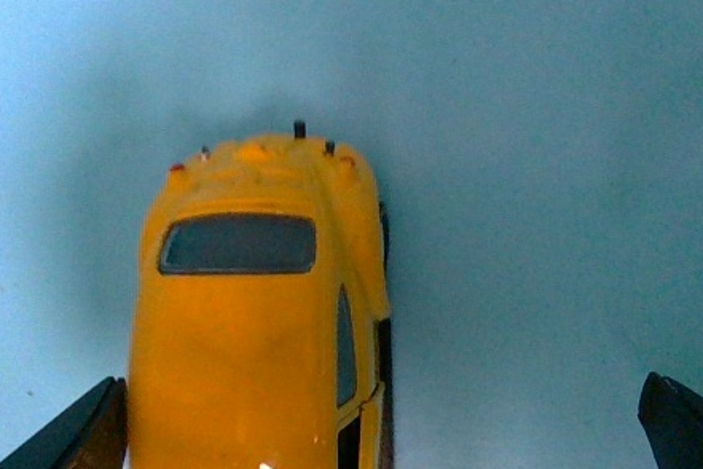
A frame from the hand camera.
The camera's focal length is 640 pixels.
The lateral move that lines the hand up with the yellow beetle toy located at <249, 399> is 2 cm to the left.
